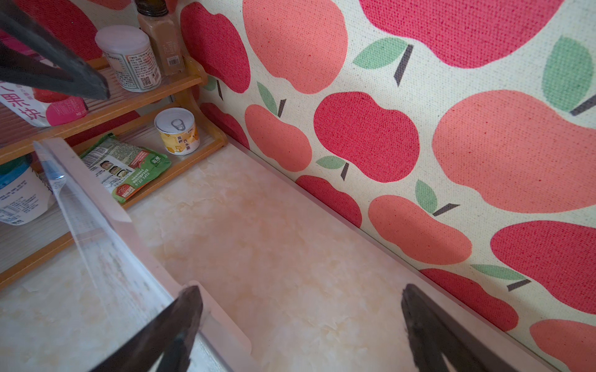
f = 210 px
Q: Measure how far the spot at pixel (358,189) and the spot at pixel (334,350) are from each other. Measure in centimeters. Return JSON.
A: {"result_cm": 26.6}
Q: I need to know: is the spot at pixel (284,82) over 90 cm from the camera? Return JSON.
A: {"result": false}
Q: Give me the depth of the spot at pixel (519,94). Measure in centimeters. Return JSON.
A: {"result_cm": 22.6}
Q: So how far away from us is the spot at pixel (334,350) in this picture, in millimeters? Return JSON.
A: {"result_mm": 341}
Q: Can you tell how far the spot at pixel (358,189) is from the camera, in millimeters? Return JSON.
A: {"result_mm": 430}
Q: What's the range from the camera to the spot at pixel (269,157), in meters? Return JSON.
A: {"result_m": 0.531}
